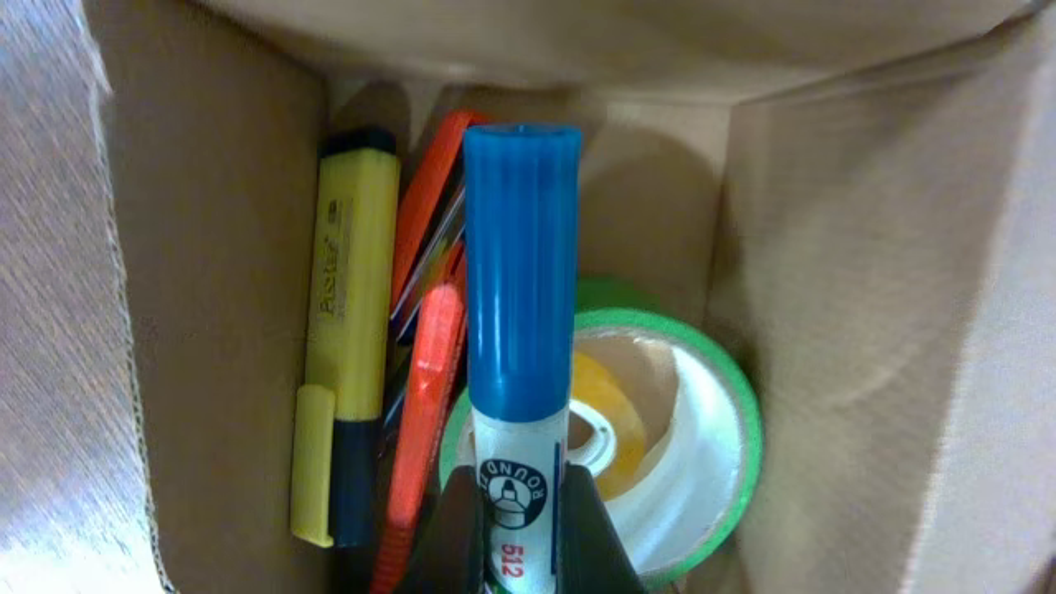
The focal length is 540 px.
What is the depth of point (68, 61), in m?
0.162
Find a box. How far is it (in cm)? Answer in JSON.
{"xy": [819, 134], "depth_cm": 13.3}
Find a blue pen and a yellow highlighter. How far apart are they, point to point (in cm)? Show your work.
Blue pen: pixel (522, 157), depth ~ 6.8 cm
Yellow highlighter: pixel (339, 395), depth ~ 14.5 cm
Gap in the image plane ~ 6.7 cm
Depth gap = 14.5 - 6.8 = 7.7 cm
Total distance = sqrt(gap in the image plane**2 + depth gap**2) = sqrt(6.7**2 + 7.7**2) = 10.2 cm
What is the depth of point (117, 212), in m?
0.083
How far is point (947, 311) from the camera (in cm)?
9.9
